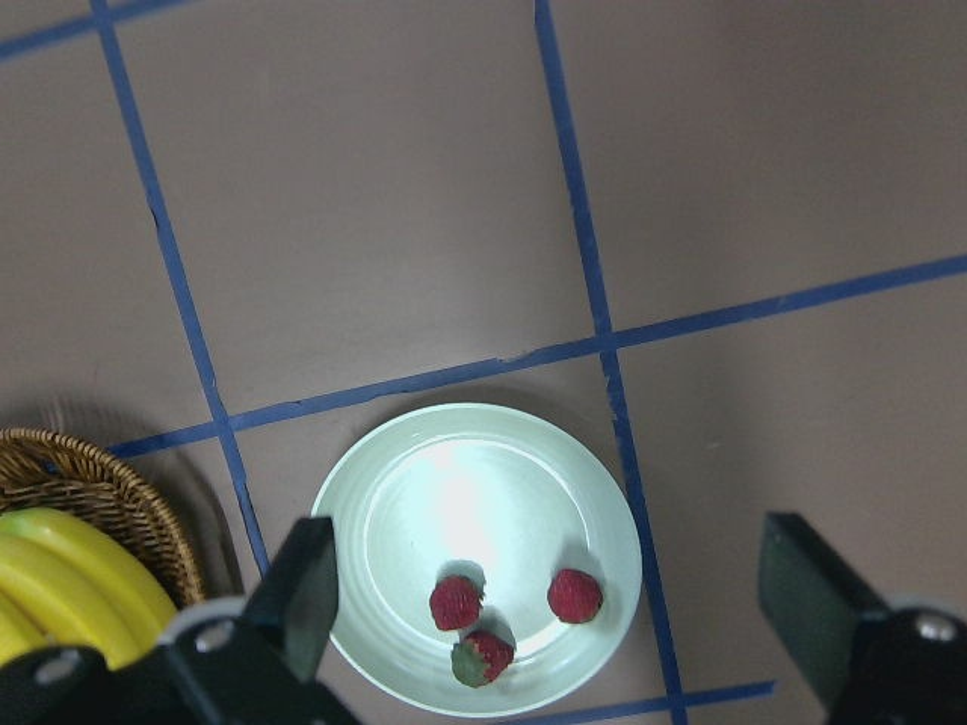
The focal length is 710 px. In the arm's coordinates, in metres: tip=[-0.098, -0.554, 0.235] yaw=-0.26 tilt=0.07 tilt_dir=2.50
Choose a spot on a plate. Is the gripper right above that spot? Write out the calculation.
Plate: at (481, 491)
Where the gripper would land: (554, 348)
Error right in the picture ~ -0.044 m
Error up in the picture ~ -0.085 m
Picture right, in the arm's axes = (cos(yaw), sin(yaw)) = (cos(-0.26), sin(-0.26)) = (0.966, -0.257)
Picture up, in the arm's axes = (-sin(yaw), cos(yaw)) = (0.257, 0.966)
Move = error right * picture right + error up * picture up = -0.044 * (0.966, -0.257) + (-0.085) * (0.257, 0.966) = (-0.064, -0.071) m
Target = tip + move = (-0.098, -0.554) + (-0.064, -0.071) = (-0.162, -0.625) m
Distance to move = sqrt((-0.064)**2 + (-0.071)**2) = 0.096 m
Lined up (within 0.02 m)? 0.096 >= 0.02, so no
